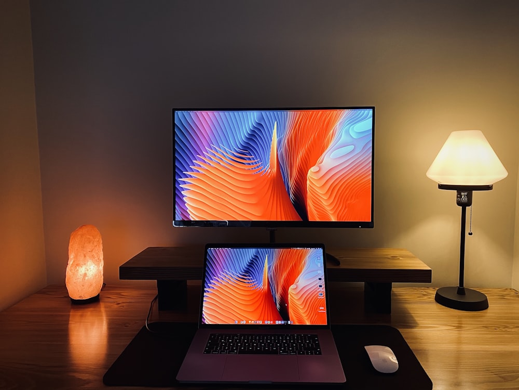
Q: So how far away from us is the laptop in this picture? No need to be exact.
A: 1.3 meters.
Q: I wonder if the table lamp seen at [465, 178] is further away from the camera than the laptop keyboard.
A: yep
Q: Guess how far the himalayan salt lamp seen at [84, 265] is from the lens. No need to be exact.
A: 1.5 meters.
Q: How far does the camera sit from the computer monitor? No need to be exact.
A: 1.4 meters, roughly.
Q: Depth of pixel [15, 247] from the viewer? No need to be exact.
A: 1.5 meters, roughly.
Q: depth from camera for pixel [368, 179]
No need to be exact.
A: The camera is 1.4 meters from pixel [368, 179].
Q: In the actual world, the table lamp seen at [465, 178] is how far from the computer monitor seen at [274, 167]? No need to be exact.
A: About 0.5 meters apart.
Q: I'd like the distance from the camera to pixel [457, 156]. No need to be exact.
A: Estimated at 1.4 meters.
